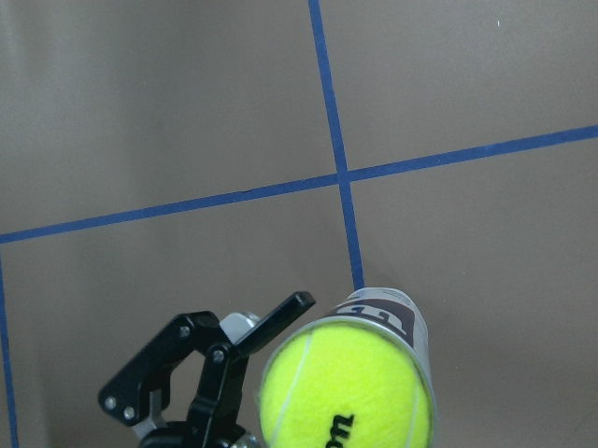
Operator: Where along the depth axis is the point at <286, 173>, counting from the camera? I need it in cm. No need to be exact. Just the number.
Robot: 41
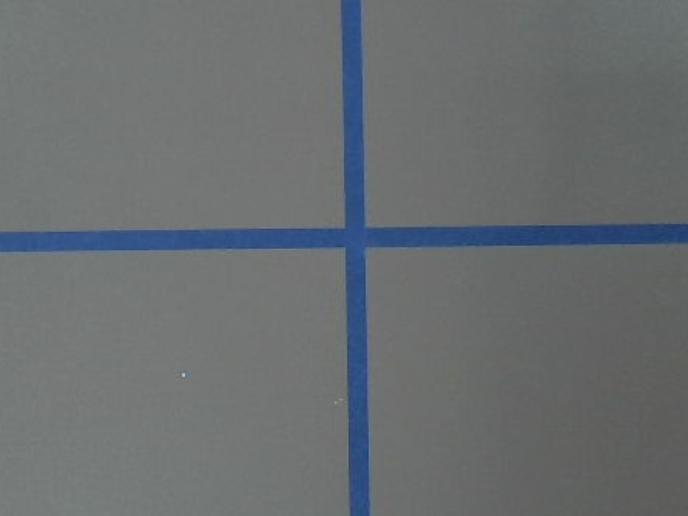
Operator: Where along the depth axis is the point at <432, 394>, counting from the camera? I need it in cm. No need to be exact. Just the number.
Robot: 36
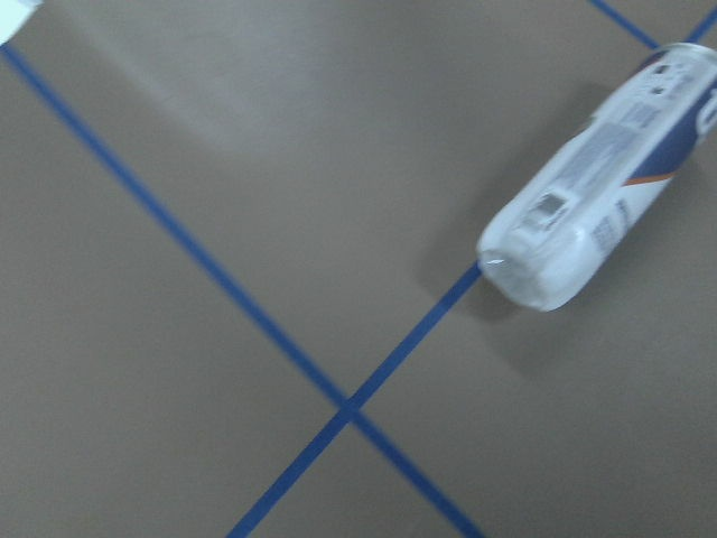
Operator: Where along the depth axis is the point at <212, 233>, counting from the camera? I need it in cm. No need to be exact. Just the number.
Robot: 38
